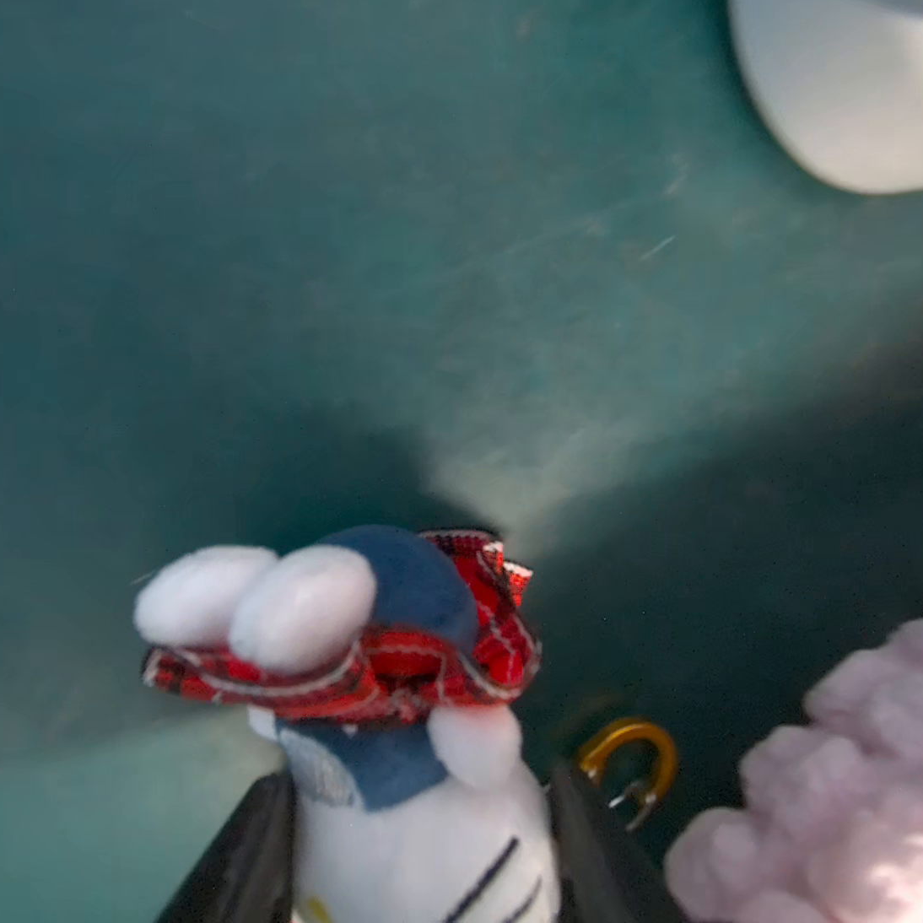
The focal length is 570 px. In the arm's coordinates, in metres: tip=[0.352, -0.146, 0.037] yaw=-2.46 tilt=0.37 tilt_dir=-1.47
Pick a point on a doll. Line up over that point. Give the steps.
Doll: pixel (412, 856)
Where the gripper would land: (426, 774)
Gap right in the picture ≈ -0.006 m
Gap up in the picture ≈ 0.002 m
Picture right, in the arm's axes = (cos(yaw), sin(yaw)) = (cos(-2.46), sin(-2.46)) = (-0.777, -0.630)
Picture up, in the arm's axes = (-sin(yaw), cos(yaw)) = (0.630, -0.777)
Move = gap right · picture right + gap up · picture up = -0.006 · (-0.777, -0.630) + 0.002 · (0.630, -0.777) = (0.006, 0.002) m
New position = tip + move = (0.352, -0.146) + (0.006, 0.002) = (0.358, -0.144) m
Length of the move = √(0.006² + 0.002²) = 0.006 m
Lined up already (within 0.02 m)? 0.006 < 0.02, so yes
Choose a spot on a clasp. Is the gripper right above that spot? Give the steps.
Clasp: pixel (633, 751)
Where the gripper would land: (426, 774)
Gap right in the picture ≈ 0.053 m
Gap up in the picture ≈ -0.020 m (measured parallel to the ground, though from here the point appears above the landing spot)
Picture right, in the arm's axes = (cos(yaw), sin(yaw)) = (cos(-2.46), sin(-2.46)) = (-0.777, -0.630)
Picture up, in the arm's axes = (-sin(yaw), cos(yaw)) = (0.630, -0.777)
Move = gap right · picture right + gap up · picture up = 0.053 · (-0.777, -0.630) + (-0.020) · (0.630, -0.777) = (-0.054, -0.018) m
New position = tip + move = (0.352, -0.146) + (-0.054, -0.018) = (0.298, -0.164) m
Length of the move = √((-0.054)² + (-0.018)²) = 0.057 m
Lined up (within 0.02 m)? 0.057 ≥ 0.02, so no
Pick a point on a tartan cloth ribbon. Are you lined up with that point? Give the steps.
Tartan cloth ribbon: pixel (390, 683)
Where the gripper would land: (426, 774)
Gap right in the picture ≈ -0.007 m
Gap up in the picture ≈ 0.021 m
Picture right, in the arm's axes = (cos(yaw), sin(yaw)) = (cos(-2.46), sin(-2.46)) = (-0.777, -0.630)
Picture up, in the arm's axes = (-sin(yaw), cos(yaw)) = (0.630, -0.777)
Move = gap right · picture right + gap up · picture up = -0.007 · (-0.777, -0.630) + 0.021 · (0.630, -0.777) = (0.019, -0.012) m
New position = tip + move = (0.352, -0.146) + (0.019, -0.012) = (0.371, -0.158) m
Length of the move = √(0.019² + (-0.012)²) = 0.022 m
Lined up (within 0.02 m)? 0.022 ≥ 0.02, so no
